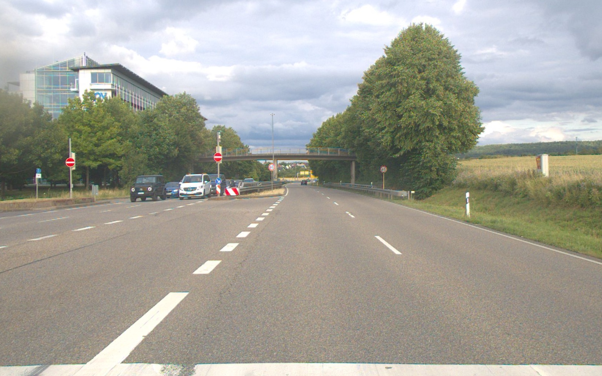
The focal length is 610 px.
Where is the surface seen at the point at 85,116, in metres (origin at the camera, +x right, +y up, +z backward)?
(-26.72, 8.49, -77.05)

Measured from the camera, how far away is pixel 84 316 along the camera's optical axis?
691cm

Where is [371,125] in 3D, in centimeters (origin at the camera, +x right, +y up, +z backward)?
(571, 482, -4961)

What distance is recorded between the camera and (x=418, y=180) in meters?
48.7

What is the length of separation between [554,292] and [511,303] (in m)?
1.10

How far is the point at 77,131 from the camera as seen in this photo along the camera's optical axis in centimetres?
7808

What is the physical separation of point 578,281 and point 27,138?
62.3m

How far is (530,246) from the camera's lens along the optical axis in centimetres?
1424

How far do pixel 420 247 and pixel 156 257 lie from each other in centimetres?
580

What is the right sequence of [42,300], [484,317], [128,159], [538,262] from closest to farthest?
1. [484,317]
2. [42,300]
3. [538,262]
4. [128,159]

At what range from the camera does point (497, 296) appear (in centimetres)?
808

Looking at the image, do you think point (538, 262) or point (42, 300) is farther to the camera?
point (538, 262)

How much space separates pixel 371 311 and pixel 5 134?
56.3m

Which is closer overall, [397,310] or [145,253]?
[397,310]

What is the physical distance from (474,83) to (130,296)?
147 feet

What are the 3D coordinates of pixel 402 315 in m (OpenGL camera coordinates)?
(1.14, -1.36, -6.90)

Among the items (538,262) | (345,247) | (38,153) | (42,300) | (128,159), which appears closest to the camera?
(42,300)

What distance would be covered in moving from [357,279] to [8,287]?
198 inches

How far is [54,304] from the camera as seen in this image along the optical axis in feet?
24.8

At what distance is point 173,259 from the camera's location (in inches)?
459

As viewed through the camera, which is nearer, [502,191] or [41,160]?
[502,191]

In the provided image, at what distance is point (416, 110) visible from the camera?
45852mm

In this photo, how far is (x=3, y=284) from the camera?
356 inches
